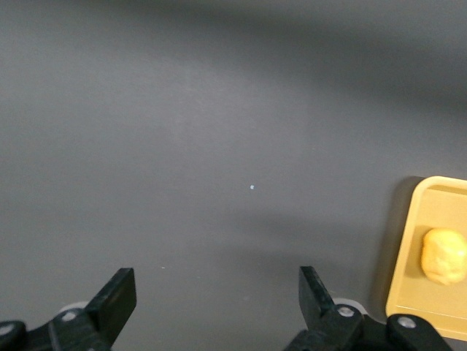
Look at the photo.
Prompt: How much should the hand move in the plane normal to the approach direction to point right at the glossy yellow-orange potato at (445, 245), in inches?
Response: right 13.3 and down 2.6

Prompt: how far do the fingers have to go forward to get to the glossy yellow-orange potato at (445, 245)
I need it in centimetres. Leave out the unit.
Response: 27.1

